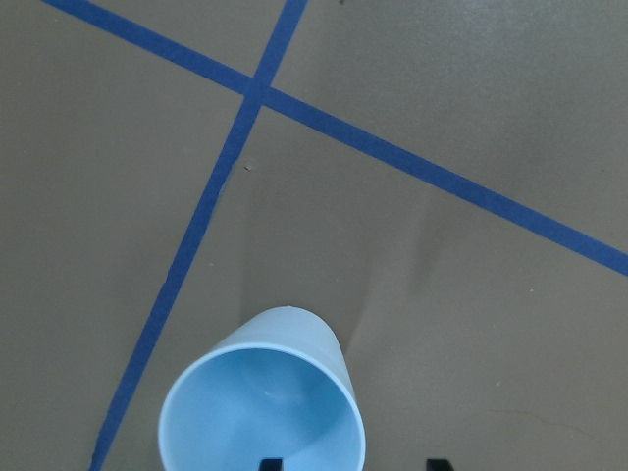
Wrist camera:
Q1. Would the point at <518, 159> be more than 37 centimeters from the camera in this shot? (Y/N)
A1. N

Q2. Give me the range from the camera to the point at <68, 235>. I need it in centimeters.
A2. 25.0 centimeters

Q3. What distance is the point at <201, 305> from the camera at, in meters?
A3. 0.250 meters

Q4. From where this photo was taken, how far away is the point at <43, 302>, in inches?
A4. 10.1 inches

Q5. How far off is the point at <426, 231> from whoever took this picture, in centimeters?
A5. 23.6 centimeters

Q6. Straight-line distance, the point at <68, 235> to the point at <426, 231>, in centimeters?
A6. 19.5 centimeters

